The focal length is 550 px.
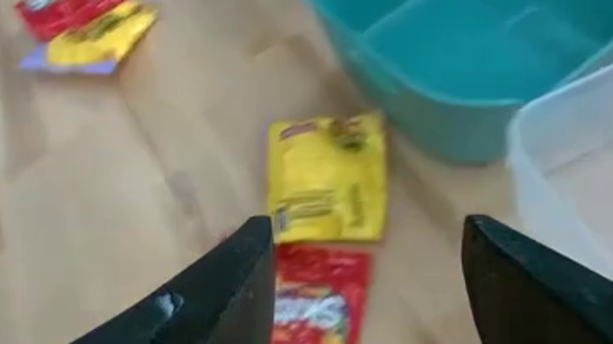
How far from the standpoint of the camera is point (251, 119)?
33.4cm

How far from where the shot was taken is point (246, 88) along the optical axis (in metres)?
0.347

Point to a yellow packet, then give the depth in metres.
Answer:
(326, 177), 0.282 metres

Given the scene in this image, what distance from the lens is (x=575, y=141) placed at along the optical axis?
260 millimetres

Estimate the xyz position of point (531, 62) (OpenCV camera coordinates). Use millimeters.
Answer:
(130, -63, 308)

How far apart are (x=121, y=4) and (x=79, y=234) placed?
0.591 ft

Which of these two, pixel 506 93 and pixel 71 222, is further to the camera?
pixel 71 222

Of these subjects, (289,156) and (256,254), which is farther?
(289,156)

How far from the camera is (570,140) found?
25.6 cm

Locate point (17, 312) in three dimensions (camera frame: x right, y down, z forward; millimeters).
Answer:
(-156, 76, 305)

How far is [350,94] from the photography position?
0.327 m

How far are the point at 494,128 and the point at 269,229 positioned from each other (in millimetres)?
166

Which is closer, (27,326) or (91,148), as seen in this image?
(27,326)

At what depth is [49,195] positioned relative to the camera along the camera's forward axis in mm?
339

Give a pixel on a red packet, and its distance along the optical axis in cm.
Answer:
[313, 324], 26.0 cm

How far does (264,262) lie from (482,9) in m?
0.294

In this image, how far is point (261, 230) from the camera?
0.097 meters

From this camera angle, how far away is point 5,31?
42.7cm

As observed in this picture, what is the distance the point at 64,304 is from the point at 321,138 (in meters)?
0.164
